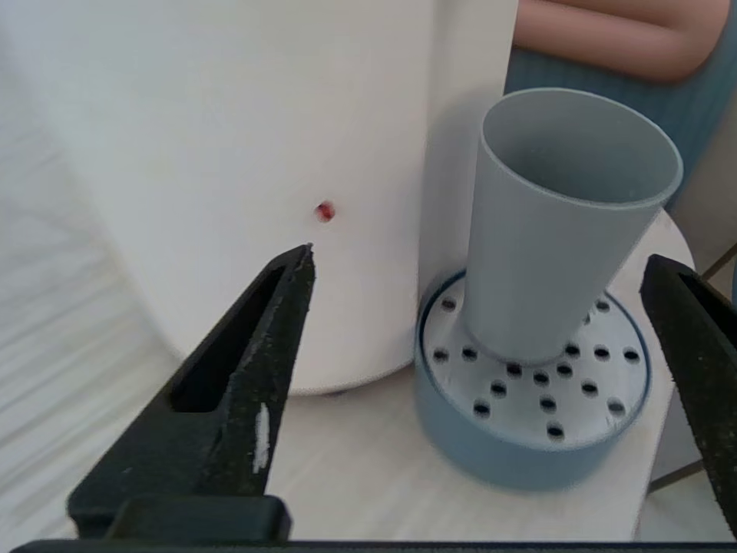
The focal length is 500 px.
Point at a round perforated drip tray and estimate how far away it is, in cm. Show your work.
Location: (527, 421)
Endpoints: (419, 370), (643, 402)
Apparent size = sqrt((643 - 419)**2 + (402 - 370)**2) = 226 px
Physical size ~ 11.2 cm
Depth = focal length * physical size / apparent size = 500 * 11.2 / 226 = 24.8 cm
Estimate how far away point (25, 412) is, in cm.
27.8
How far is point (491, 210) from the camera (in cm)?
19.6
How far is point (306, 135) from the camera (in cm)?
17.4
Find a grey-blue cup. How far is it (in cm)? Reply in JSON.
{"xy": [577, 177], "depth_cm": 23.8}
